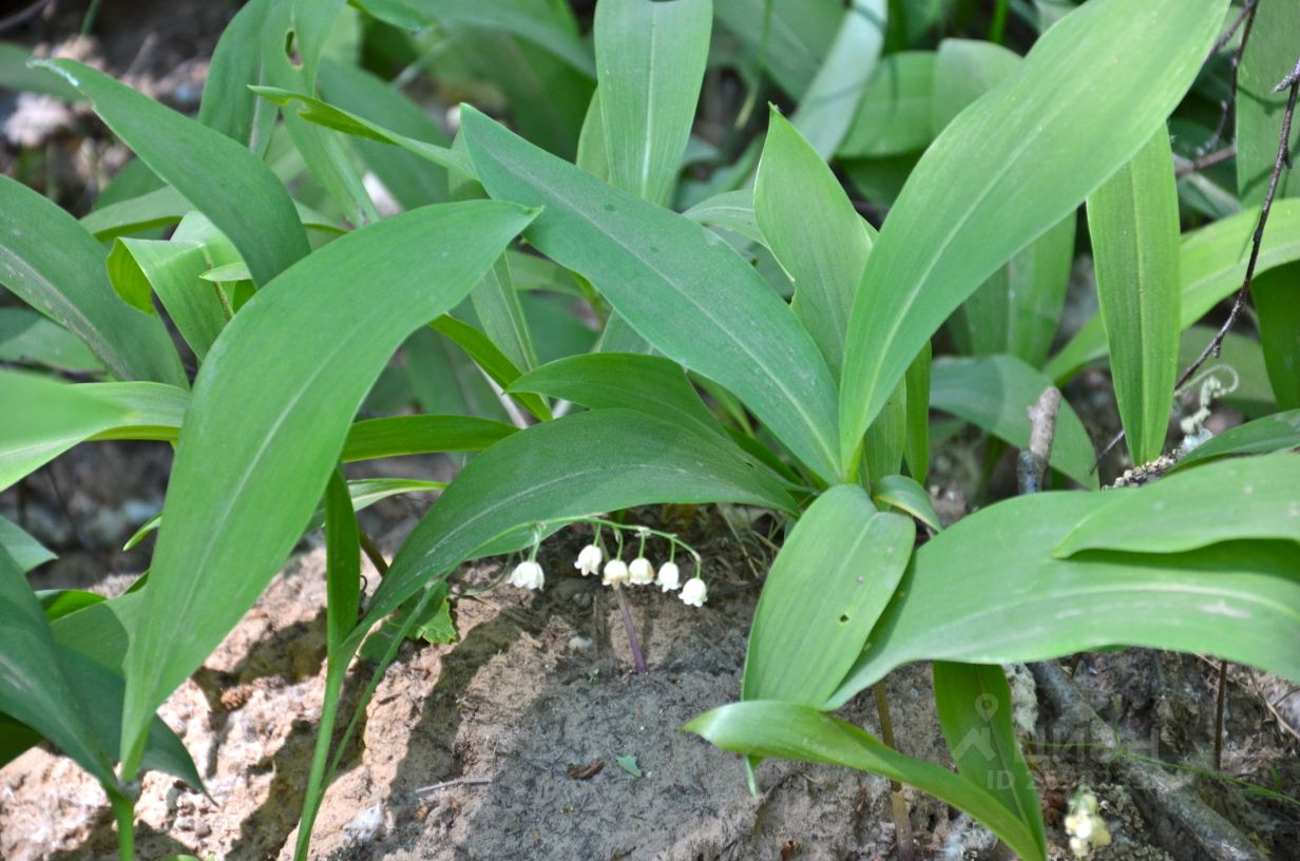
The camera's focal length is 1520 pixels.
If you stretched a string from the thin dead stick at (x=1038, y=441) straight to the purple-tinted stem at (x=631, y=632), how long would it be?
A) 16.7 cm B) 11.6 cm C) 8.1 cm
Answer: A
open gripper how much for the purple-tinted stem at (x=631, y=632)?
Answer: 0.3 cm
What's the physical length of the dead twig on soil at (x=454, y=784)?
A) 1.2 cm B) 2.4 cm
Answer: B
